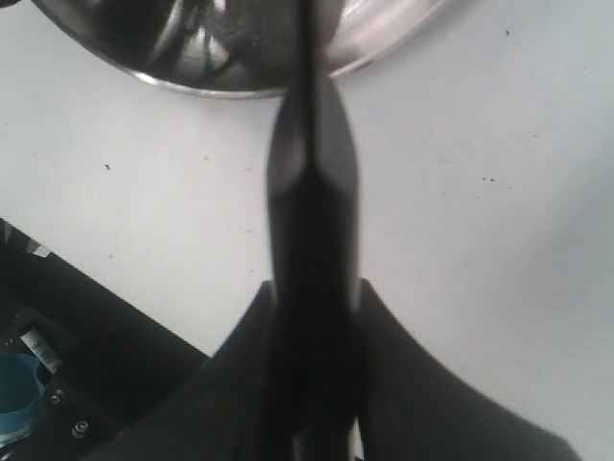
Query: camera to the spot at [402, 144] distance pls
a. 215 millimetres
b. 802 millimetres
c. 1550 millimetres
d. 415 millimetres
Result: a
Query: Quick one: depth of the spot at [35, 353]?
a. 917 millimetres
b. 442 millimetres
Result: b
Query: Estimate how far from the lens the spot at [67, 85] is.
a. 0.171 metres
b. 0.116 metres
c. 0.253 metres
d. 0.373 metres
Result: c
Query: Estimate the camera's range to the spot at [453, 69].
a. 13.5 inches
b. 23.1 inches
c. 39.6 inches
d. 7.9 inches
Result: d
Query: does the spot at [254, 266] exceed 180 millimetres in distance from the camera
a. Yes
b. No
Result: a
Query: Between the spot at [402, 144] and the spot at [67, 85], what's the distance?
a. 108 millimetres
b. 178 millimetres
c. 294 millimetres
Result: b
